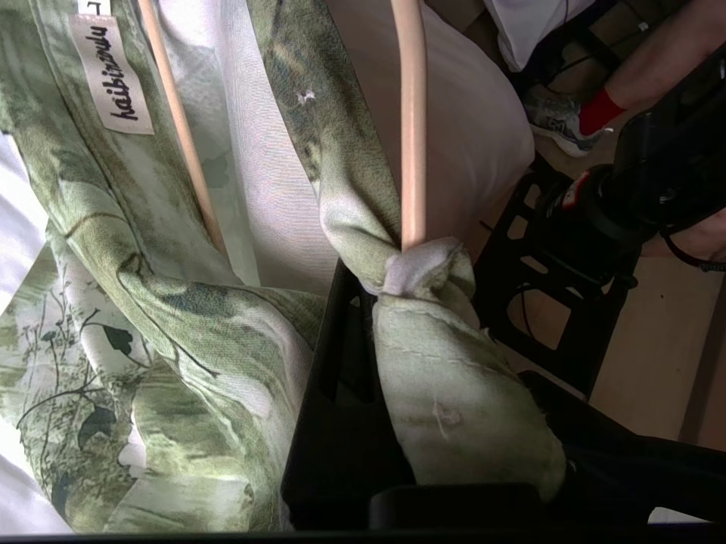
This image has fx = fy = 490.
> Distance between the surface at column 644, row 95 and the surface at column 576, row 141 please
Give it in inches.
8.3
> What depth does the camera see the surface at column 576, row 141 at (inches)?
54.1
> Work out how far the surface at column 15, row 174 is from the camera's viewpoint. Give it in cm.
33.1
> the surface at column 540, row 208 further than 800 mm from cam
no
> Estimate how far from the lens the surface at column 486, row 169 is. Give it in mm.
555
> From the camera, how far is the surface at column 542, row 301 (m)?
0.485
